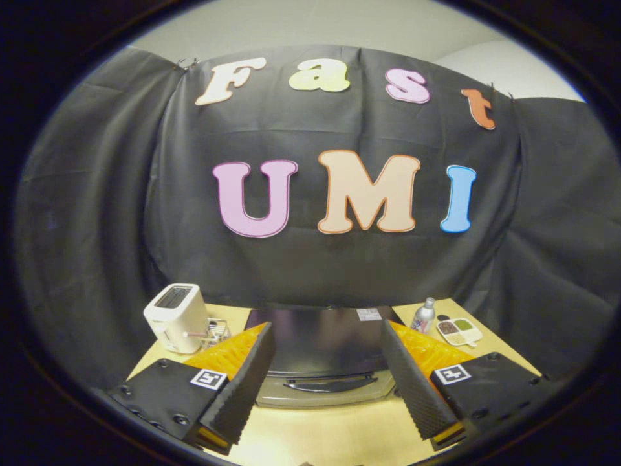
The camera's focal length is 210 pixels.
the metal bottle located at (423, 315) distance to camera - 0.49 m.
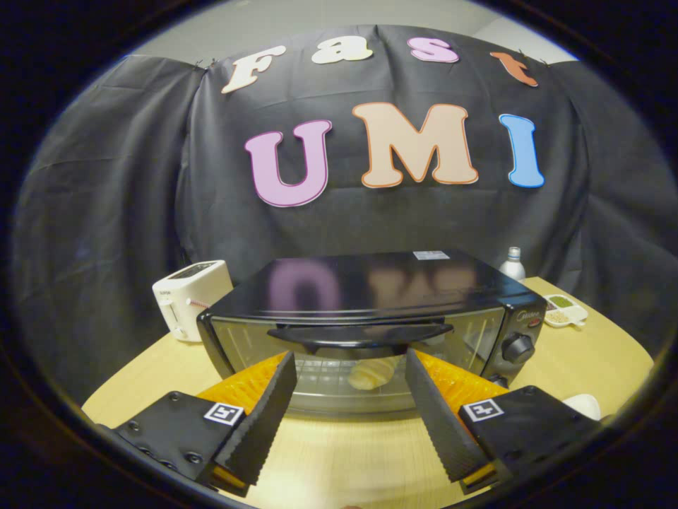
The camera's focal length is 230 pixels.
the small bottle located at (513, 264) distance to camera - 0.37 m.
